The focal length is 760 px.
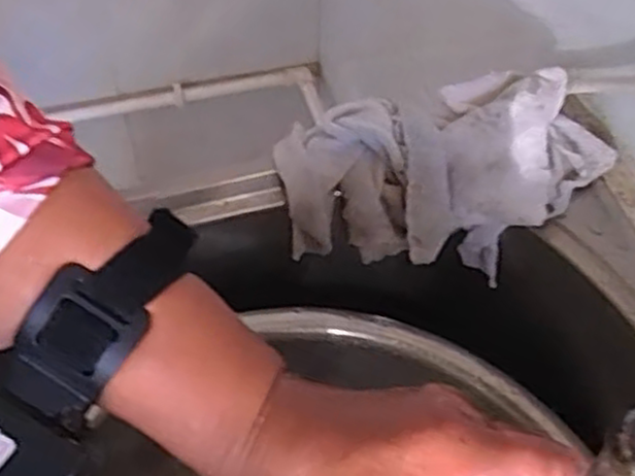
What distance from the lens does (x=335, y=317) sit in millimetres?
509

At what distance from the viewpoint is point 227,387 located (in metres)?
0.267

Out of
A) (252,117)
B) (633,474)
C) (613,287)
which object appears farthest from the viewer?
(252,117)

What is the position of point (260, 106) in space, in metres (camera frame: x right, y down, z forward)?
(-0.095, -0.218, 1.270)

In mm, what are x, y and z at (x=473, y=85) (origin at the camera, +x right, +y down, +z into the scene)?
(97, -95, 472)

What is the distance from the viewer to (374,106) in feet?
1.542

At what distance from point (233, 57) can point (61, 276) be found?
1.002m

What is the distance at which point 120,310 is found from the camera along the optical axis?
259 mm

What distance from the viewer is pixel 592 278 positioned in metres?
0.441

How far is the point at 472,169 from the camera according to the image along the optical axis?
457 millimetres

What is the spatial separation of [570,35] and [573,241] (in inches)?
5.51

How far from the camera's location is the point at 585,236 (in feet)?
1.478

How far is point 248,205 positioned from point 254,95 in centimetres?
81.9

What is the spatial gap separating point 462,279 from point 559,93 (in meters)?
0.137

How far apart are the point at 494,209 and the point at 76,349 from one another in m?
0.271

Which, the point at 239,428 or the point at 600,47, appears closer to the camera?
the point at 239,428

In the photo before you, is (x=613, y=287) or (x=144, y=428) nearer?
(x=144, y=428)

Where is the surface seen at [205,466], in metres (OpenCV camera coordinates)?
(-0.039, 0.079, 0.266)

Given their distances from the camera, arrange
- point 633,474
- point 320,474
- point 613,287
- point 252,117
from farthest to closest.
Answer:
point 252,117
point 613,287
point 320,474
point 633,474

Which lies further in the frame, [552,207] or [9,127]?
[552,207]

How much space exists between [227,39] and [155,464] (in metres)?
0.831

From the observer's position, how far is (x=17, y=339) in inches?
10.32

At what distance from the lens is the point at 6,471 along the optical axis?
0.853 feet
